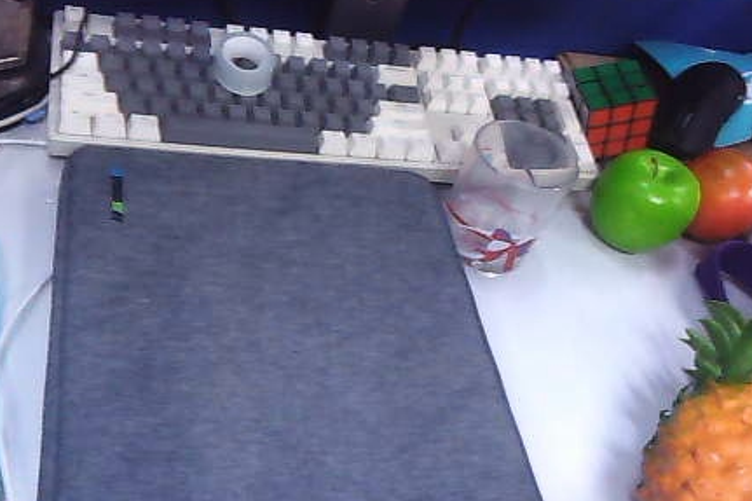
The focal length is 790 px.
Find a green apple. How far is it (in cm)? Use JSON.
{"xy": [648, 192], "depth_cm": 62.5}
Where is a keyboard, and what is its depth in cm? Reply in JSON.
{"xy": [135, 84], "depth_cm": 59.1}
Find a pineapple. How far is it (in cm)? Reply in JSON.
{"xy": [737, 498], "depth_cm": 42.8}
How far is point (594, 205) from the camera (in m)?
0.66
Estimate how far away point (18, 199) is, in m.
0.55
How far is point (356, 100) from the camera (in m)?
0.64
